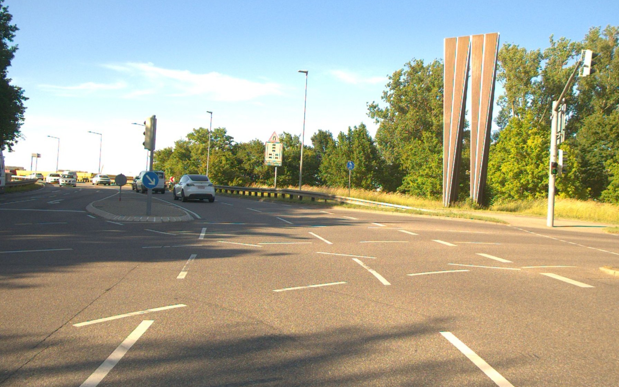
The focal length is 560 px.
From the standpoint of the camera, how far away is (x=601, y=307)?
7.46 metres

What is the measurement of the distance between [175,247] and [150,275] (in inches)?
149

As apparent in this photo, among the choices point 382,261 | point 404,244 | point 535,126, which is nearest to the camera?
point 382,261

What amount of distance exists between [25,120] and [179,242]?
37.1 metres

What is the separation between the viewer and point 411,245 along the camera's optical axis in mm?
14896

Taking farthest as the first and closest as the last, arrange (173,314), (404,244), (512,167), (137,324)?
(512,167), (404,244), (173,314), (137,324)

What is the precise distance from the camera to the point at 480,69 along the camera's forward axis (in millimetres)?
39656

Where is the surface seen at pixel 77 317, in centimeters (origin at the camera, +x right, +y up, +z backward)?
(-258, -131, -627)

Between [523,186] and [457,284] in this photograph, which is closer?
[457,284]

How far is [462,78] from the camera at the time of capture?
4034 cm

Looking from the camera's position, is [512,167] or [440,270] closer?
[440,270]

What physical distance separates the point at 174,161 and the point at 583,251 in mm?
61835

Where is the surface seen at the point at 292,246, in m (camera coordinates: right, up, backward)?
(-0.43, -1.26, -14.13)

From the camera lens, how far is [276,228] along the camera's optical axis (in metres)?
18.6

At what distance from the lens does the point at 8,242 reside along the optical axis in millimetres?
12448

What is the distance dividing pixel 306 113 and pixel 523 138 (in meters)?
41.9

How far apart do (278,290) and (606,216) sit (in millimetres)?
30323

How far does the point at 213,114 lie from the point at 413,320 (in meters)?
56.4

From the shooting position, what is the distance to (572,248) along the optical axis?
639 inches

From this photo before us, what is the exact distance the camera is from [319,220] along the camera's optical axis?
2242 cm

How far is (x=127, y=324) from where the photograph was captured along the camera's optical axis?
609 centimetres

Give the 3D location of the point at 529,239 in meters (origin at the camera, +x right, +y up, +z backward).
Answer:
(7.36, -1.46, -18.66)

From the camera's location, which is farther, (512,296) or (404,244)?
(404,244)
